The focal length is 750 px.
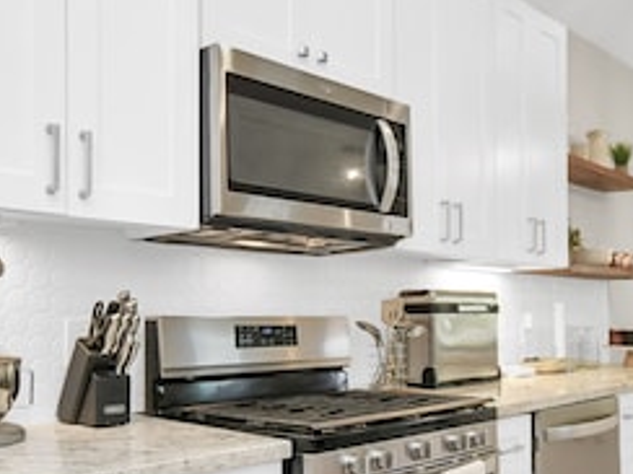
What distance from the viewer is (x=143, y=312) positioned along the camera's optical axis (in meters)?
2.12

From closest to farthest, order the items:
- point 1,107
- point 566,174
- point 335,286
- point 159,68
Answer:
point 1,107
point 159,68
point 335,286
point 566,174

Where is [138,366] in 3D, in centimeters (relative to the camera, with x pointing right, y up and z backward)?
(-50, -37, -206)

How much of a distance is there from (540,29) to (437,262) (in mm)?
1088

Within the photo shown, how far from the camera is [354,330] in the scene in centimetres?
275

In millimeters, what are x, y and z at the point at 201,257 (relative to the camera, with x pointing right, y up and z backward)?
(-353, -73, -2291)

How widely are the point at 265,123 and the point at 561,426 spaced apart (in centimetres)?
145

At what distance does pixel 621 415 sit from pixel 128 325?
2.09 m

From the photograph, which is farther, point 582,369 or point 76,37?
point 582,369

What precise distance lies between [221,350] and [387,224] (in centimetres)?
64

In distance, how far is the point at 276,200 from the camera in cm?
201

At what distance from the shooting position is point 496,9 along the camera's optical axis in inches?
118

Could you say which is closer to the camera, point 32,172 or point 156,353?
point 32,172

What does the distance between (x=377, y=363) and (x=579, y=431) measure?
2.53ft

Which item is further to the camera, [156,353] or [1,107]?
[156,353]

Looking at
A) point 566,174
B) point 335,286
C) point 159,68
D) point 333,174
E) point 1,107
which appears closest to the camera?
point 1,107

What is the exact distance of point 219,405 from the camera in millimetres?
2107

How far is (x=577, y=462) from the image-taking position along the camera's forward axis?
2.59 m

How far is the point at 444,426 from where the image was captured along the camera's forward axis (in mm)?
1972

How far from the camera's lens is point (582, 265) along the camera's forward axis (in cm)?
365

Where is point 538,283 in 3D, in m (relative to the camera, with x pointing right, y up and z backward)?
(1.12, -0.25, -3.75)

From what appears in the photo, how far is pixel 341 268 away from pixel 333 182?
2.02 feet

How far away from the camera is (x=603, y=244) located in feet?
14.2
